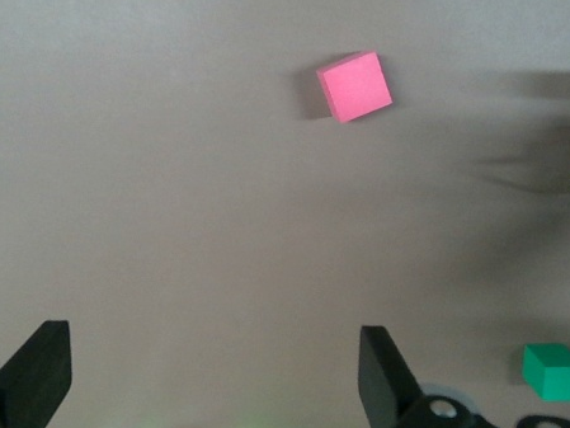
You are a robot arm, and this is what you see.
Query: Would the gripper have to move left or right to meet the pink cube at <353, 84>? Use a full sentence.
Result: To reach the pink cube at <353, 84>, the hand has to go right.
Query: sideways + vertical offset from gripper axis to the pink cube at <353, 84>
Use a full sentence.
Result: The gripper should go 0.124 metres to the right and 0.118 metres up.
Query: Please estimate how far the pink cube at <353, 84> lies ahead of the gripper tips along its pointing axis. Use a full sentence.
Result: Along where the gripper points, the separation between its tips and the pink cube at <353, 84> is 0.374 metres.
